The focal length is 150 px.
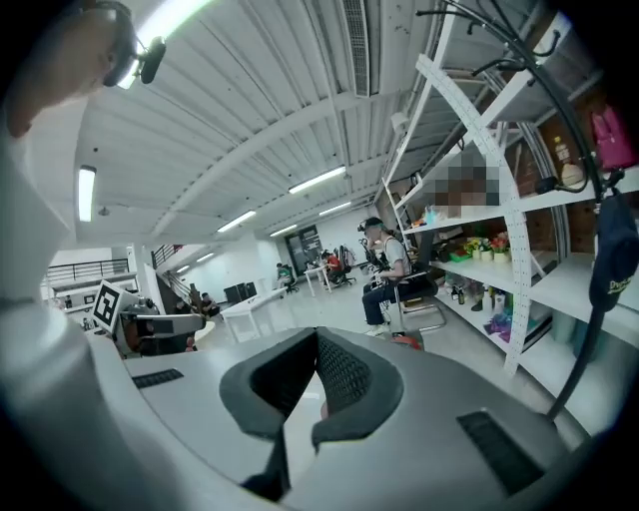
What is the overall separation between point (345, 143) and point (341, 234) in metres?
3.413

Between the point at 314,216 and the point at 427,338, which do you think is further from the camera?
the point at 314,216

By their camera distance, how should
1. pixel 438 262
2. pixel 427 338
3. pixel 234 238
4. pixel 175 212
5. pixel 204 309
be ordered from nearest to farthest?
1. pixel 427 338
2. pixel 438 262
3. pixel 175 212
4. pixel 204 309
5. pixel 234 238

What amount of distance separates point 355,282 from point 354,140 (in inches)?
145.42

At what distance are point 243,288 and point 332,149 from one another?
5.727 meters

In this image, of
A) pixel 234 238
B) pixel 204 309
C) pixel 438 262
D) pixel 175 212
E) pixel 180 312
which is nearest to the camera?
pixel 438 262

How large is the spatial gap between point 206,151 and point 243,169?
0.794 meters

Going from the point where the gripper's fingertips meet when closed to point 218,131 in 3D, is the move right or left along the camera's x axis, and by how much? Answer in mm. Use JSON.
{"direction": "left", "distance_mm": 1222}

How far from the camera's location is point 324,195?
16.426ft

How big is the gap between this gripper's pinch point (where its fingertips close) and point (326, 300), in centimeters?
366.4

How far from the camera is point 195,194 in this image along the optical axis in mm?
2220

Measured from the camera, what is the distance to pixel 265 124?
1.650 m

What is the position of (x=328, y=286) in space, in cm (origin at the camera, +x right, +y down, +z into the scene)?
(42.1, 101.4, 410.5)

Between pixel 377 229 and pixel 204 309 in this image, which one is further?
pixel 204 309

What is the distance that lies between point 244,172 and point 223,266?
4.391 m

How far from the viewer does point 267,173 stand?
2.796 m

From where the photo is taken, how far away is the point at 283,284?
5.710m

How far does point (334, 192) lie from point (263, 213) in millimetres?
2502

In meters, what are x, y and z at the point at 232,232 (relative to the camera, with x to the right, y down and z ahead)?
(-3.084, -0.698, 5.281)

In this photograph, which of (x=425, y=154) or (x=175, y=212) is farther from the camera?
(x=175, y=212)

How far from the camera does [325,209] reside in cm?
556.5

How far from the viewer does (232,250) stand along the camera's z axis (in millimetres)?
5525

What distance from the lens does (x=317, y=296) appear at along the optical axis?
419.9 centimetres

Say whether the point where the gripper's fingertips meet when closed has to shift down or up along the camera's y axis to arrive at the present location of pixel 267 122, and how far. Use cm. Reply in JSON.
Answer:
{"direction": "up", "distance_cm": 179.2}

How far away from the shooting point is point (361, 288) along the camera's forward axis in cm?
361.1

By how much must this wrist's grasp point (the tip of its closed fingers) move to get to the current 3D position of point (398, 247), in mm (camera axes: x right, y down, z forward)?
(860, -88, 1287)

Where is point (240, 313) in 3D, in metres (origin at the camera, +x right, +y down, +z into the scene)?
(-0.881, 0.761, 1.625)
